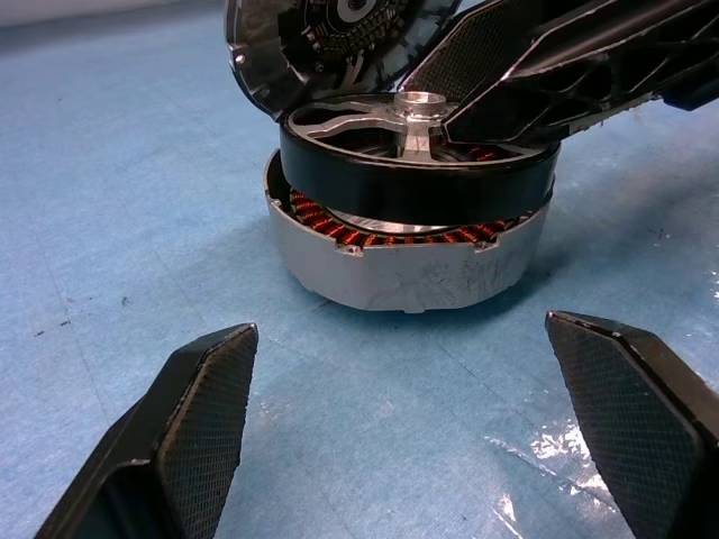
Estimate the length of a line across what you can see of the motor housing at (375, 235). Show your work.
True size ≈ 8.0 cm
Edge pixels: (272, 226), (535, 251)
Apparent size = √((535 - 272)² + (251 - 226)²) = 264 px
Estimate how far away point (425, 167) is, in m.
0.10
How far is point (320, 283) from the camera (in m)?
0.13
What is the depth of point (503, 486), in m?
0.10
